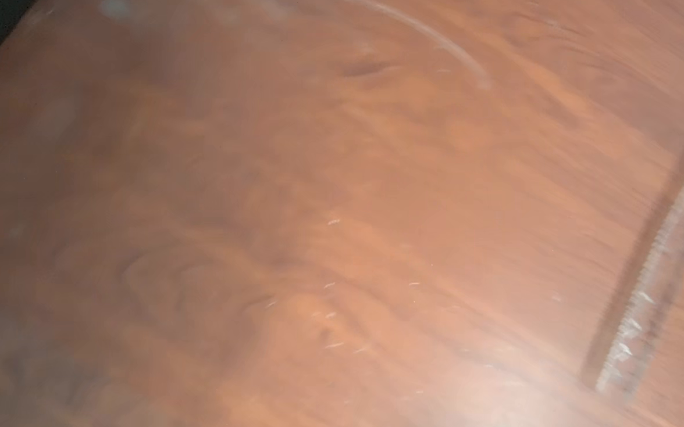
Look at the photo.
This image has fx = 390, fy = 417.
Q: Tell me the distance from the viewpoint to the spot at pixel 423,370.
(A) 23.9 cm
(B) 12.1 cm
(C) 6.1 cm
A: A
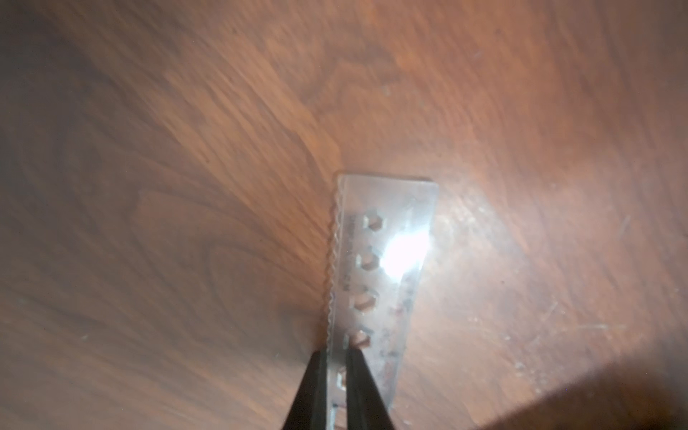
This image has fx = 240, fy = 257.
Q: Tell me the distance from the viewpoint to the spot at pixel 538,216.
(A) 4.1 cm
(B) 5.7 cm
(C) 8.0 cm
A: C
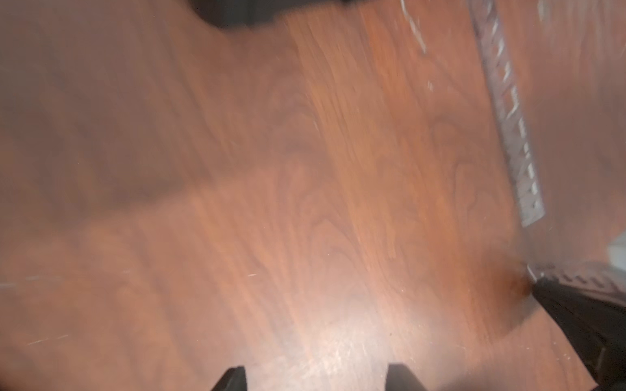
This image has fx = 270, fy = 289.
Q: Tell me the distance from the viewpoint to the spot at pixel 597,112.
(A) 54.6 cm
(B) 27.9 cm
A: B
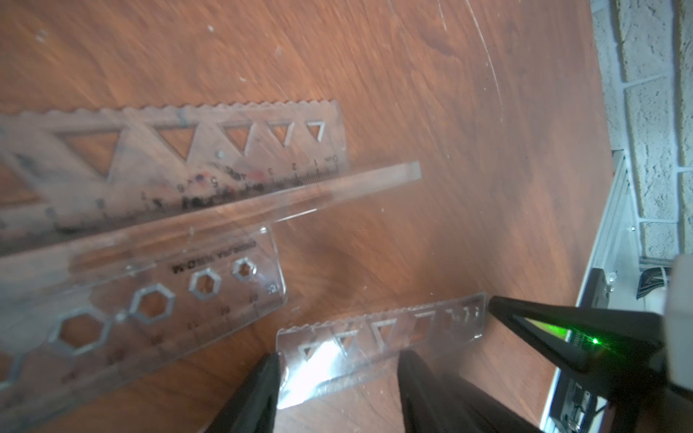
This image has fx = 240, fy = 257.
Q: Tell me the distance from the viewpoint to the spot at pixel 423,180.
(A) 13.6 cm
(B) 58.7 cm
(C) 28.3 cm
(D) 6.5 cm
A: A
